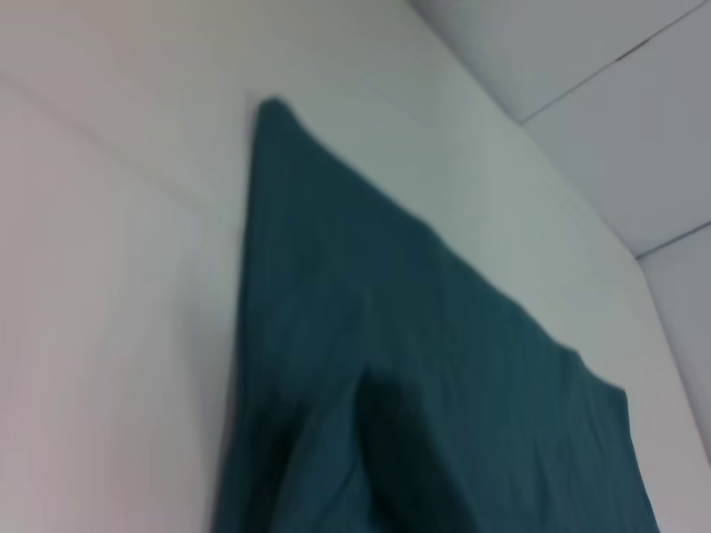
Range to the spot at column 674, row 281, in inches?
44.0 in.
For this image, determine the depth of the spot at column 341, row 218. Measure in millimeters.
464 mm.
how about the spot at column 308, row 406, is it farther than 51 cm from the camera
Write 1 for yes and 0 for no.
0
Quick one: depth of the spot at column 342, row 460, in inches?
13.4 in.
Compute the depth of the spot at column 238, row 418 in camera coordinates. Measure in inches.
12.1 in.
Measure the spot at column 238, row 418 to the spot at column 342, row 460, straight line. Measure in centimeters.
6.4 cm.
